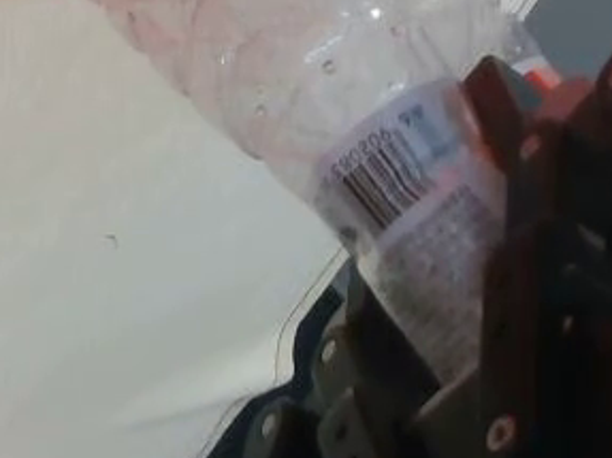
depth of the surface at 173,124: 511 millimetres
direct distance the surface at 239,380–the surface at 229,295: 155 millimetres
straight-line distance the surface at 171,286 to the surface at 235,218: 48 millimetres
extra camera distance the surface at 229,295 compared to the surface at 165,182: 170 millimetres
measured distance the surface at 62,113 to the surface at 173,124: 74 millimetres
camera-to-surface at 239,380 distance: 857 millimetres
